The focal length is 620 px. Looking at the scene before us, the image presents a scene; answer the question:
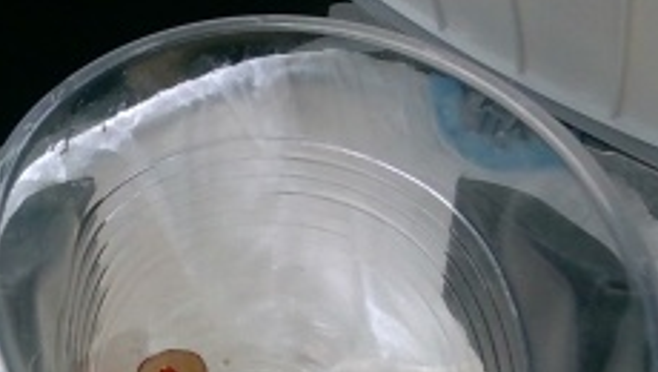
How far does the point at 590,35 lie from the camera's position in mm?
180

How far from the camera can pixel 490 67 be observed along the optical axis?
0.229 m

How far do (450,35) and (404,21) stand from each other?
19mm

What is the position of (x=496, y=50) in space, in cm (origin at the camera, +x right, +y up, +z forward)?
(5.6, 4.7, 22.5)

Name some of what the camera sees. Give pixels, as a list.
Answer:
- clear plastic cup (301, 267)

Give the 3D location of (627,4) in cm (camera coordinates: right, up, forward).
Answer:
(6.8, 4.2, 15.8)

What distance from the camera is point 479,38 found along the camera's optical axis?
22.6 cm

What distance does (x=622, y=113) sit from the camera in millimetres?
205

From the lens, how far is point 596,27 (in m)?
0.175

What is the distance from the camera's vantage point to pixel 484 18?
21.0 cm

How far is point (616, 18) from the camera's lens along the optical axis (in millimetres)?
166

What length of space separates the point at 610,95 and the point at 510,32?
34mm

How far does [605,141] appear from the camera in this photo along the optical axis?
0.215m
